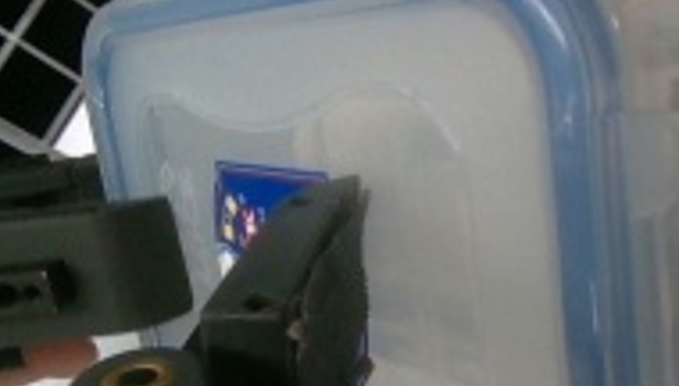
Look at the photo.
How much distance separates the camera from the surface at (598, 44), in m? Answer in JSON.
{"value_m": 0.068}
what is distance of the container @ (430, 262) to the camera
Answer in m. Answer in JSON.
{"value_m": 0.087}
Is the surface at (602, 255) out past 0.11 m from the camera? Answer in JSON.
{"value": false}
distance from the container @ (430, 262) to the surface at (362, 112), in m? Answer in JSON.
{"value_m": 0.022}
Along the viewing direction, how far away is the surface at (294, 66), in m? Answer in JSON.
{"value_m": 0.109}
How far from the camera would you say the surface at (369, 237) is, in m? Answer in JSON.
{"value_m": 0.095}
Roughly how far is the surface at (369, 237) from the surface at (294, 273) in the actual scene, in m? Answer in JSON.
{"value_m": 0.023}
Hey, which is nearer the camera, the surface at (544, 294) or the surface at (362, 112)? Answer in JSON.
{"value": "surface at (544, 294)"}
